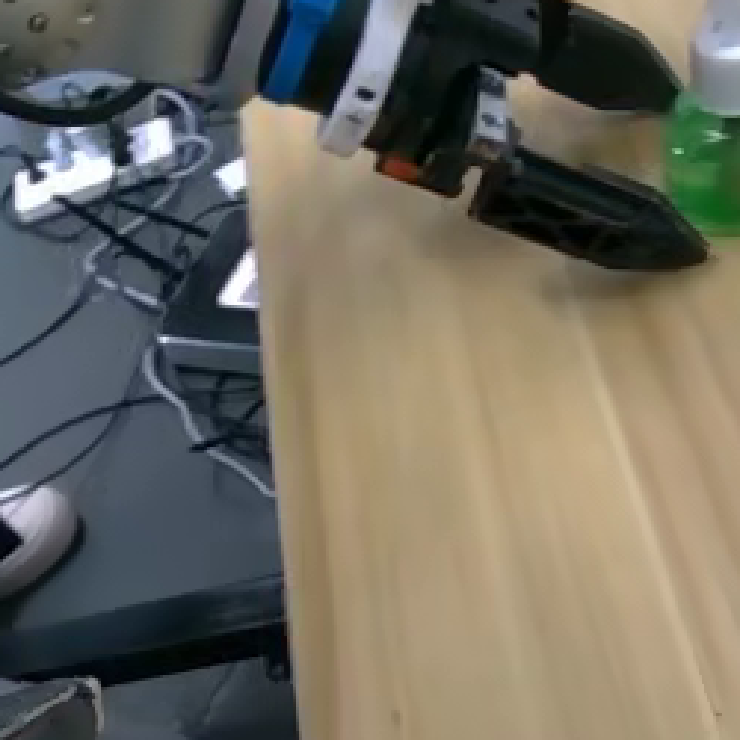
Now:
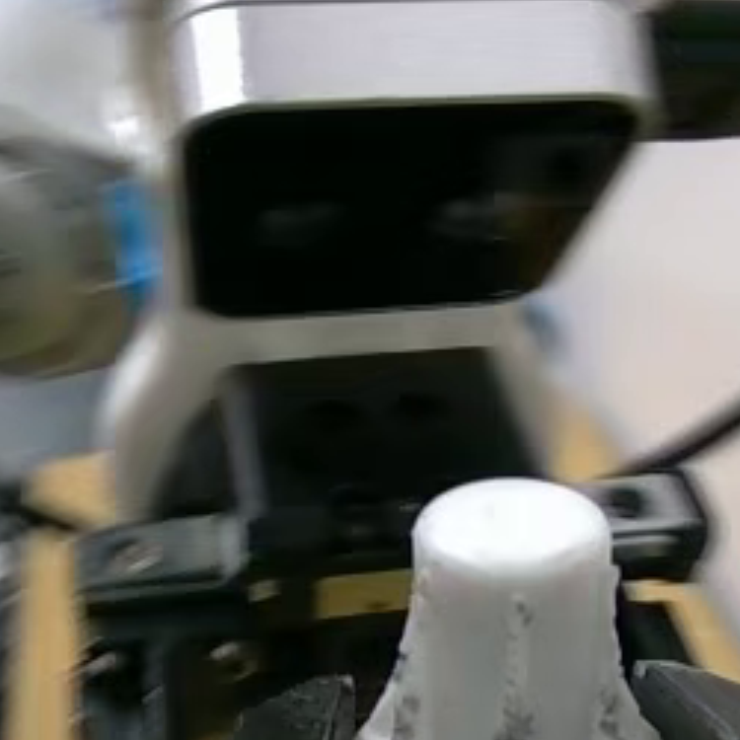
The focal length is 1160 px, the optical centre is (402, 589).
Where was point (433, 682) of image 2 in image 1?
moved
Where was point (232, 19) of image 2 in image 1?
out of view
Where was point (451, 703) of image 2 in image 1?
moved
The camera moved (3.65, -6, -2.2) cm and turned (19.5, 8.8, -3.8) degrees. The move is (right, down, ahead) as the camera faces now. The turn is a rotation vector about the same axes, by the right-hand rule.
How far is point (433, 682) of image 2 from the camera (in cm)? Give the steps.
Match in image 1: it moved, so can't triangulate
Estimated depth ~ 7.9 cm
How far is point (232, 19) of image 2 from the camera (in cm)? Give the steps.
Match in image 1: out of view, so can't triangulate
Estimated depth ~ 9.6 cm
